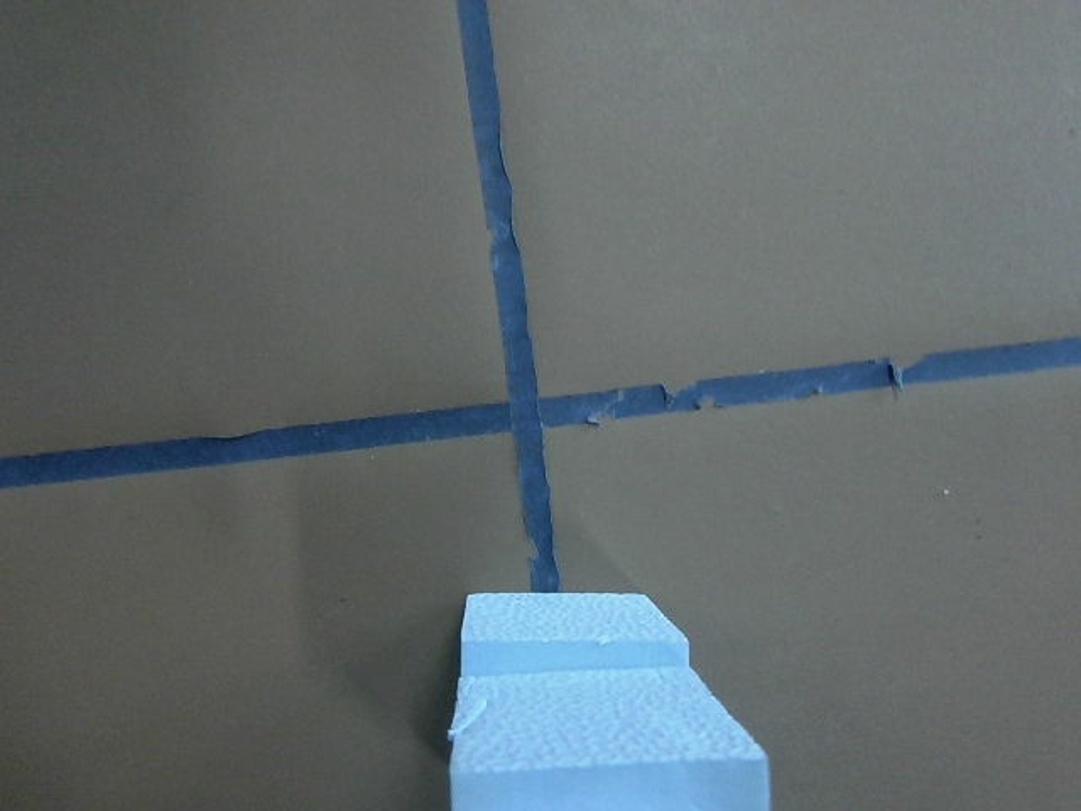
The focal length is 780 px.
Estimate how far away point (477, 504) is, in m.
0.262
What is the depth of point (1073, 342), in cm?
28.0
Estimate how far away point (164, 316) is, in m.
0.258
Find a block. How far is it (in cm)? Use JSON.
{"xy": [654, 642], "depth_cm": 22.2}
